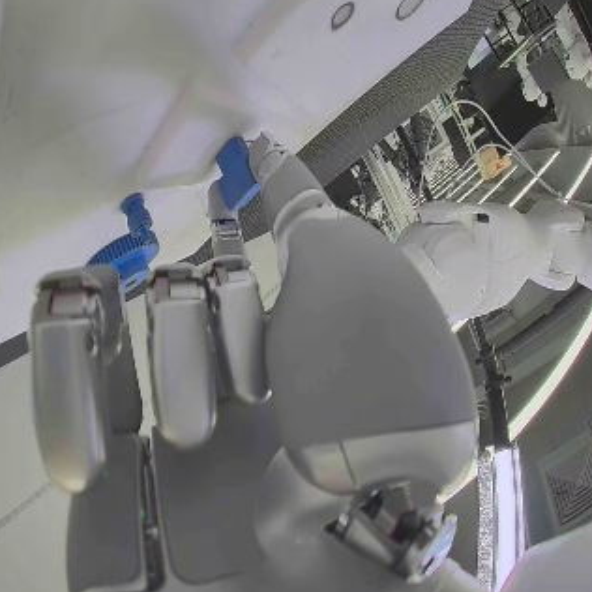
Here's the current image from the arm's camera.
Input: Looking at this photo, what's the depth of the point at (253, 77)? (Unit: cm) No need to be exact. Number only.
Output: 9
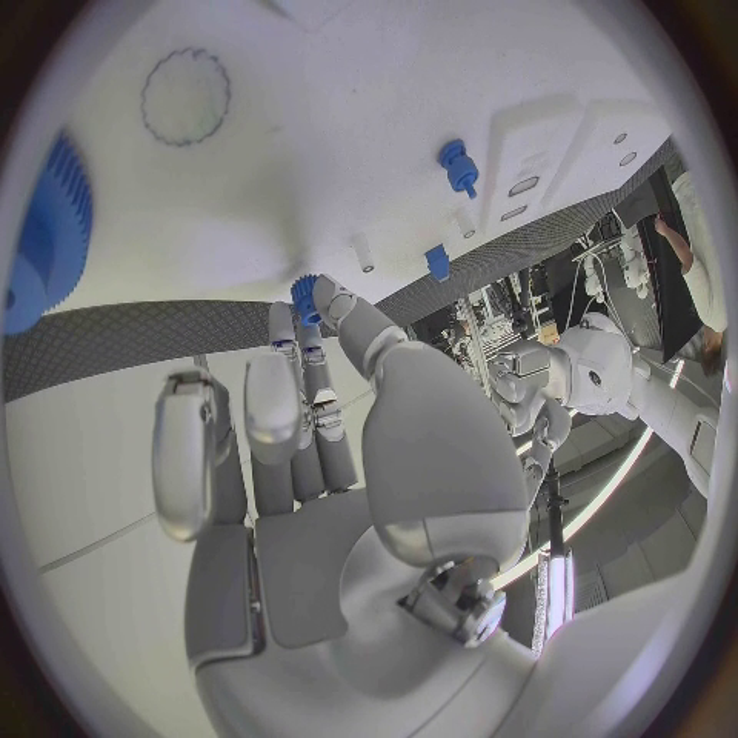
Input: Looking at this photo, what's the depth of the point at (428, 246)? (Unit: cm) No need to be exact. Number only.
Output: 17
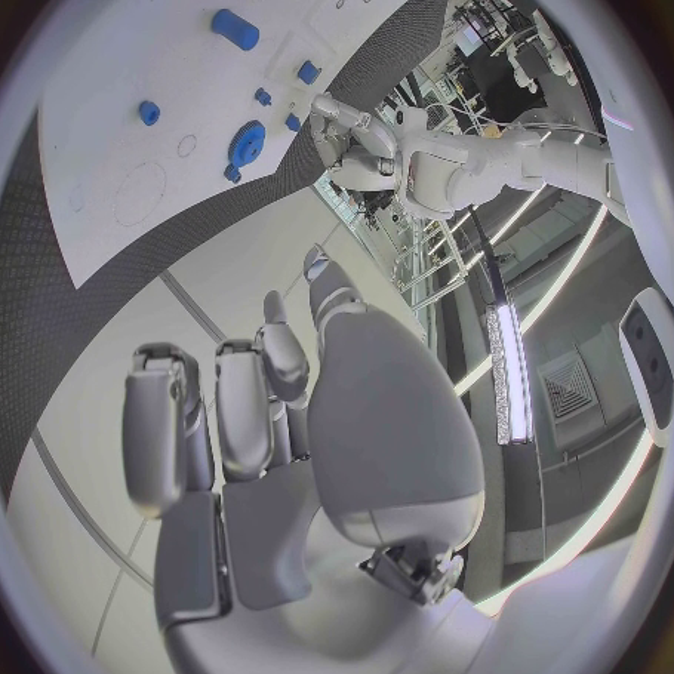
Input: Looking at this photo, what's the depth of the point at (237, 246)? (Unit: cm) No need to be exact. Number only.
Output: 91
